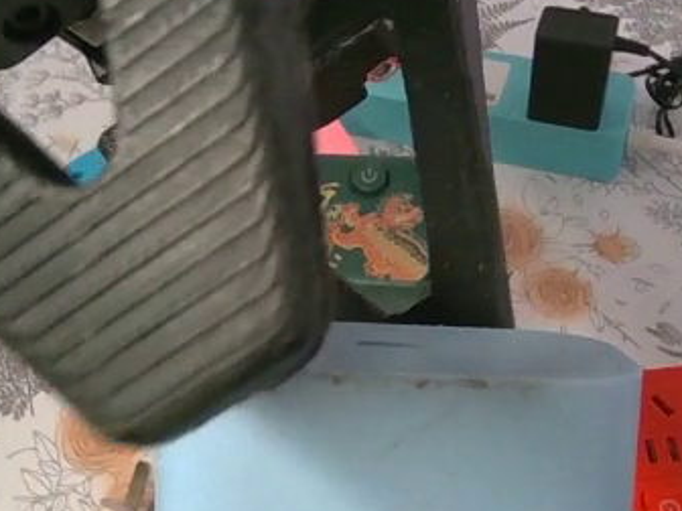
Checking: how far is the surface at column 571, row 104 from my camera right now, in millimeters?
403
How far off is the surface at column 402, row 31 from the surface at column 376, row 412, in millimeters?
74
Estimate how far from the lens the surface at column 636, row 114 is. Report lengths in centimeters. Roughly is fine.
46
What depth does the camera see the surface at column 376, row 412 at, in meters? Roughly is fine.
0.07
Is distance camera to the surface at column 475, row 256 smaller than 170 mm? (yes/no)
yes
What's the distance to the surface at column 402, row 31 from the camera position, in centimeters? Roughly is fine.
13
